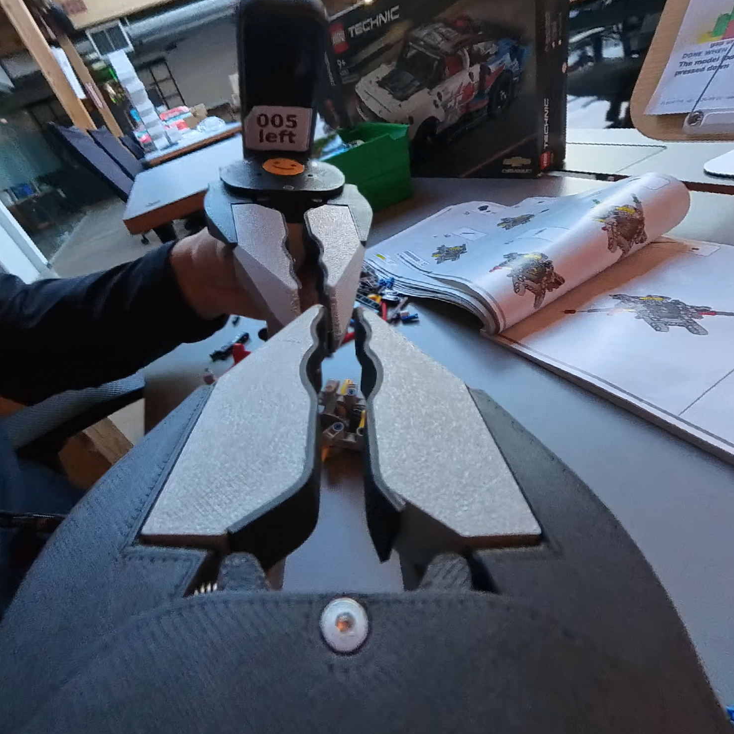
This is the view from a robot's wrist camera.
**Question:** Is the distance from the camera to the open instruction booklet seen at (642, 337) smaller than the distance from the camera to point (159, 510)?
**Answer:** no

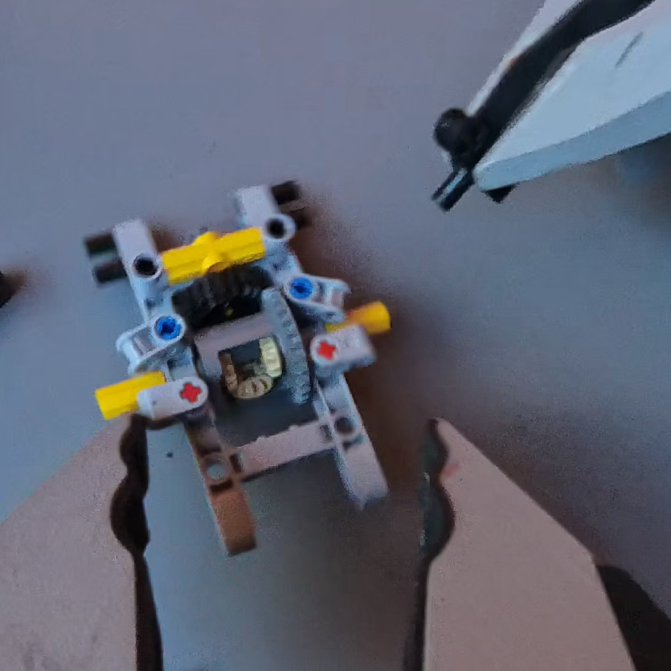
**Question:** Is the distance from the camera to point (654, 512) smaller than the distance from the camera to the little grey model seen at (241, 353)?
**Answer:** no

